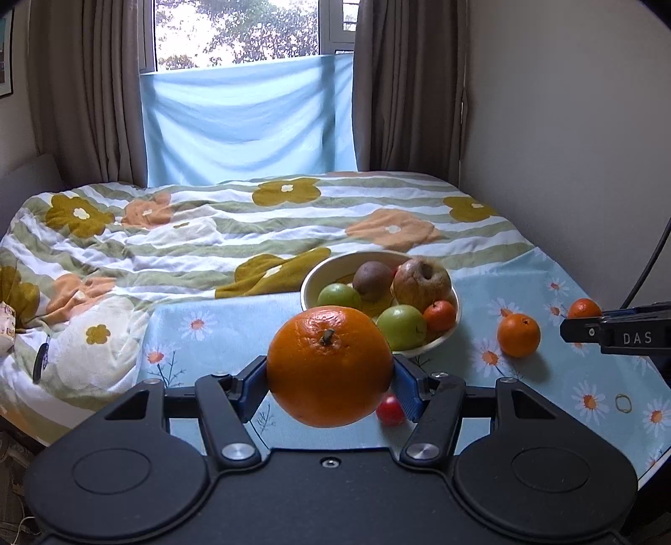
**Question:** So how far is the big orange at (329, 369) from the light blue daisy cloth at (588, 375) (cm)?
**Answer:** Estimated: 40 centimeters.

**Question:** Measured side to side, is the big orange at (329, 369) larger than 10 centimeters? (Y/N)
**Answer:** N

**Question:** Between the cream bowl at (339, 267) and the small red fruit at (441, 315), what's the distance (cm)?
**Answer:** It's about 17 centimeters.

